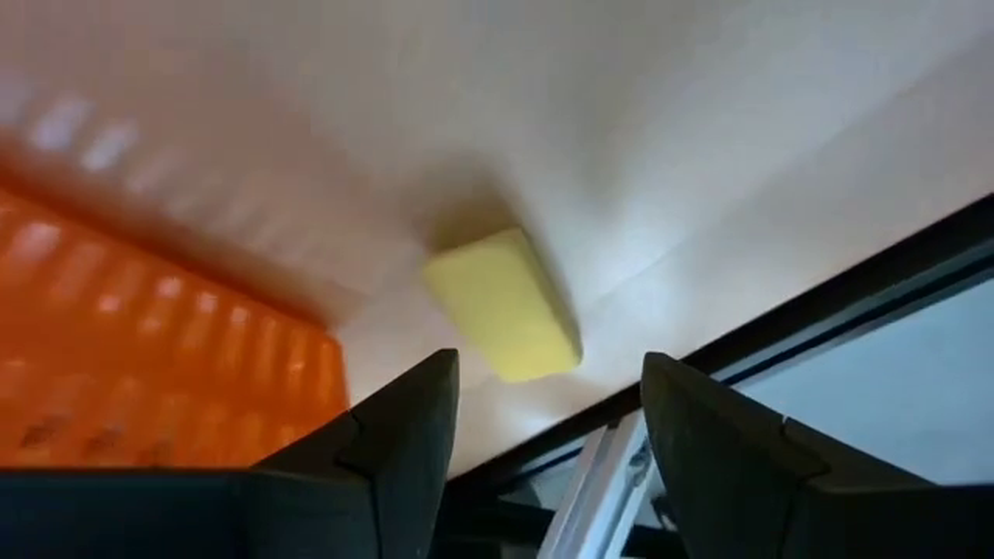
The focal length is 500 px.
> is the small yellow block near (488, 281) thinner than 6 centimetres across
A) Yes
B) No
A
